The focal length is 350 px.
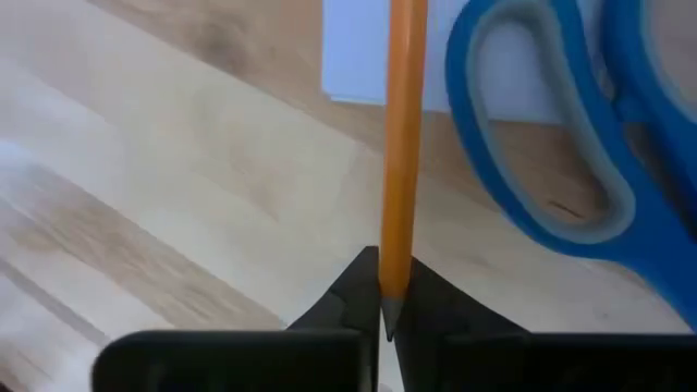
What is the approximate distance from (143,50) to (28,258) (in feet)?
0.552

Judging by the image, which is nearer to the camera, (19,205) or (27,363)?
(19,205)

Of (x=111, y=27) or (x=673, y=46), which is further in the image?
(x=111, y=27)

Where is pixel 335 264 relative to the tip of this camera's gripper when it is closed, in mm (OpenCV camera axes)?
(-16, 7, 26)

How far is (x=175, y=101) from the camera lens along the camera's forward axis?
13.9 cm

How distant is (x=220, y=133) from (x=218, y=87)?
0.017m

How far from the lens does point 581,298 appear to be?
0.108 meters

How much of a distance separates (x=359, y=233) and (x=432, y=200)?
0.029 m

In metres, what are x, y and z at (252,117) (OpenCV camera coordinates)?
(-0.036, -0.029, 0.129)

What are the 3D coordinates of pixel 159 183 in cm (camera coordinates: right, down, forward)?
(-8.4, -0.6, 15.5)

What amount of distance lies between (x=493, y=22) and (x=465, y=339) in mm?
73

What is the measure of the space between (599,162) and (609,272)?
0.039m

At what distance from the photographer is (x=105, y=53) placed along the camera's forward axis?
14.4 cm

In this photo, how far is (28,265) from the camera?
21.6 cm

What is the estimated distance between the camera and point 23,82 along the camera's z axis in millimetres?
167

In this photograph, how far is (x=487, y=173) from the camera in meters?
0.091

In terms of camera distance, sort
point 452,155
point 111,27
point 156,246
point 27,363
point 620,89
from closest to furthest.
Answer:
1. point 620,89
2. point 452,155
3. point 111,27
4. point 156,246
5. point 27,363

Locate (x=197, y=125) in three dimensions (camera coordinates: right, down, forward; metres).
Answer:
(-0.060, -0.028, 0.139)

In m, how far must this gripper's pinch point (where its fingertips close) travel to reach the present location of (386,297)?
0.026

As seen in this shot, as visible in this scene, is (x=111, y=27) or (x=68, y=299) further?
(x=68, y=299)

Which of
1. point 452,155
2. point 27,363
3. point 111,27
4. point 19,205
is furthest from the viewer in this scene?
point 27,363

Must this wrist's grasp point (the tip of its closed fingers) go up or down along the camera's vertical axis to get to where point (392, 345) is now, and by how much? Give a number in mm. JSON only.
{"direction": "down", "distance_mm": 40}

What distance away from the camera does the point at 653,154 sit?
0.084 meters

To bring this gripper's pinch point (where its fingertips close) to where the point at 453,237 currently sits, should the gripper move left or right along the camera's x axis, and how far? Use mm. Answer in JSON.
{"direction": "right", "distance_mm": 24}

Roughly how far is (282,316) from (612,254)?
12.2 centimetres

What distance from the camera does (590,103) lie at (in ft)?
0.264

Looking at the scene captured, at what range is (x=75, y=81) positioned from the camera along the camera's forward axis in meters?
0.155
